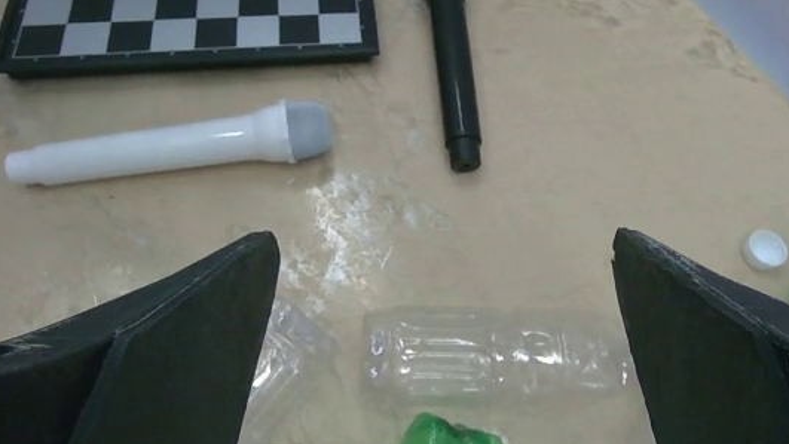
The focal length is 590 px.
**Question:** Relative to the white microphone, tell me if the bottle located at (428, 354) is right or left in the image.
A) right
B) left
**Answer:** A)

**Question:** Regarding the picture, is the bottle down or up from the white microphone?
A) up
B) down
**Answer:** B)

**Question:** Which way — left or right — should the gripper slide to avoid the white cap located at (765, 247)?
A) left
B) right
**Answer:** A)

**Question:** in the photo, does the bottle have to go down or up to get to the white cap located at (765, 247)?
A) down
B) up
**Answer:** B)

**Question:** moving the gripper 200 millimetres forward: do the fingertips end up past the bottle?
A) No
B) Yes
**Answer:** B)

